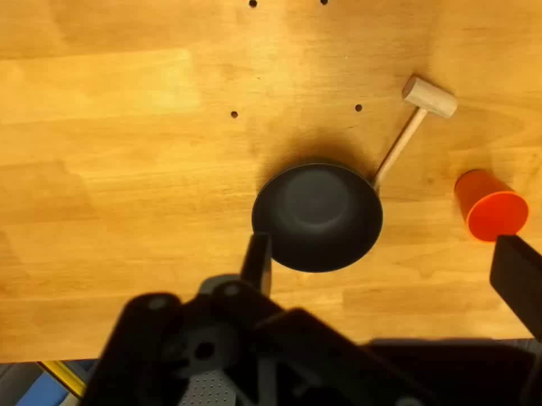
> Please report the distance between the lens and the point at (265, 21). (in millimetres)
Depth: 483 millimetres.
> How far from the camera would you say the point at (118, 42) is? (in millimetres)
I'd estimate 509 millimetres.
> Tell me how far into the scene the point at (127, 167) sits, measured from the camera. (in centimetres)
About 59.5 centimetres from the camera.
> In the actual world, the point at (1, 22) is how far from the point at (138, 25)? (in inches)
~6.1 inches
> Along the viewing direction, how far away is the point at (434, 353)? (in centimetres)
8.9 centimetres from the camera.
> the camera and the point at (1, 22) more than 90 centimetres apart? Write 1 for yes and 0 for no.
0
